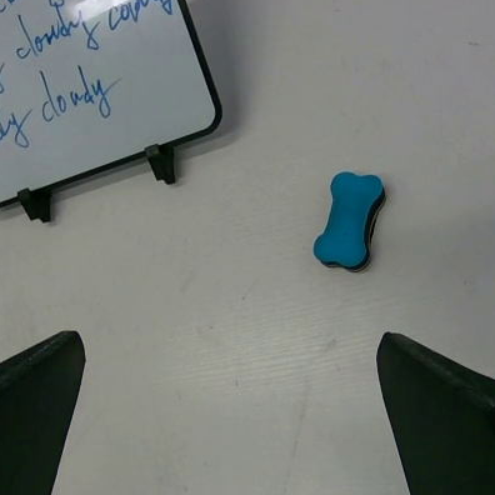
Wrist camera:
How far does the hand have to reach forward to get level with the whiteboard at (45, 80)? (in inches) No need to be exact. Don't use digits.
thirteen inches
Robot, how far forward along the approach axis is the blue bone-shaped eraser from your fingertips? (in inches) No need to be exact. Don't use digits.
eight inches
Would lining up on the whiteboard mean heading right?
no
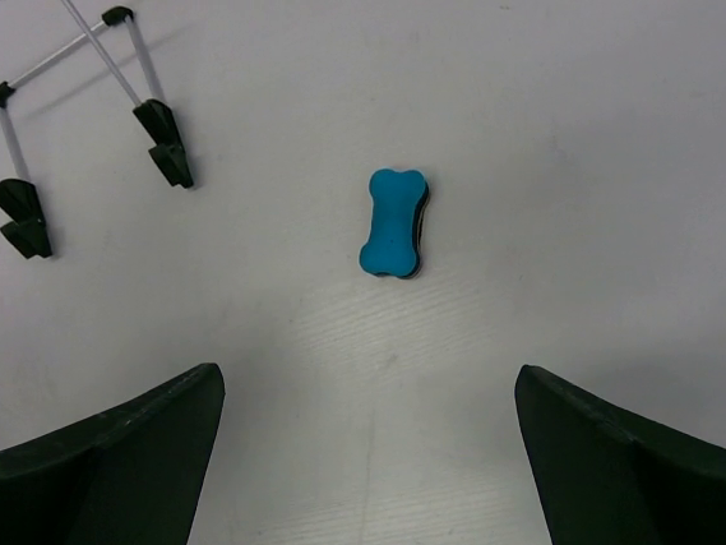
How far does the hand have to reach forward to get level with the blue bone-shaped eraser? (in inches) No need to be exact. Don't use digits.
six inches
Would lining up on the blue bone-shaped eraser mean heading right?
yes
